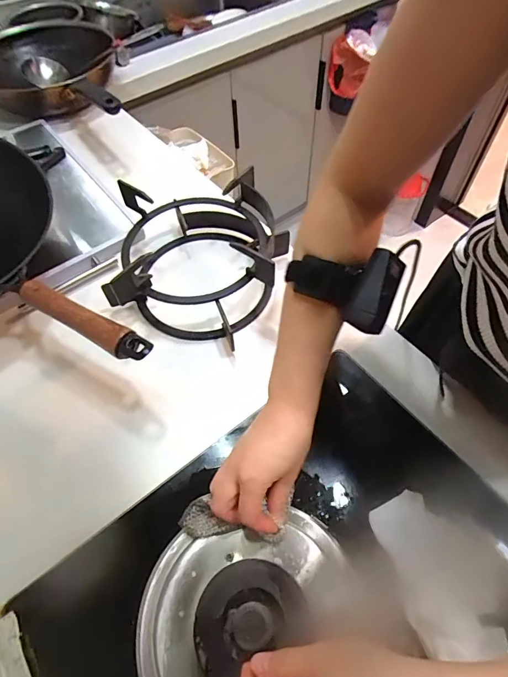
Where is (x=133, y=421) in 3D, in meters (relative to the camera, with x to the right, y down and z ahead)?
(-0.142, 0.098, 0.469)

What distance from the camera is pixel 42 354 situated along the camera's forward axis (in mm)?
527

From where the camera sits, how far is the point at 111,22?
106.0cm

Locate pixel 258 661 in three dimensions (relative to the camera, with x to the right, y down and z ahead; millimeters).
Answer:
(3, 222, 274)

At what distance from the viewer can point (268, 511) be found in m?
0.381

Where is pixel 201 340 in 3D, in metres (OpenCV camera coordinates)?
(-0.069, 0.003, 0.529)

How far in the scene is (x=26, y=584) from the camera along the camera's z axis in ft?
1.244

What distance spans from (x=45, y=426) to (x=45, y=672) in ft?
0.754

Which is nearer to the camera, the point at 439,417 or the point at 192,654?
the point at 192,654

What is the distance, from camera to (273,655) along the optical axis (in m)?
0.270

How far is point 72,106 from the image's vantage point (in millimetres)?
823

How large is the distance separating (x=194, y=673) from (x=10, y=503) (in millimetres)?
240

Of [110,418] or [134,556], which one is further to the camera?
[110,418]

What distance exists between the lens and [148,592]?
365 millimetres

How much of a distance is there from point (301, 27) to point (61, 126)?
2.664 ft

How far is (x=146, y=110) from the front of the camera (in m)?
1.020

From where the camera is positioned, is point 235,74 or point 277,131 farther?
point 277,131

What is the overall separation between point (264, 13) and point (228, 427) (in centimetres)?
127.9

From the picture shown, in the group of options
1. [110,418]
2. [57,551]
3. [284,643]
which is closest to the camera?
[284,643]

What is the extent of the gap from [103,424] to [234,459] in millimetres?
187

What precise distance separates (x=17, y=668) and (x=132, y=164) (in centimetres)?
75.0

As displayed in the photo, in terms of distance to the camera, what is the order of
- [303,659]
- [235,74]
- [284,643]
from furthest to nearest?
[235,74] > [284,643] > [303,659]

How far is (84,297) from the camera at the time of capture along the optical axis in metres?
0.596
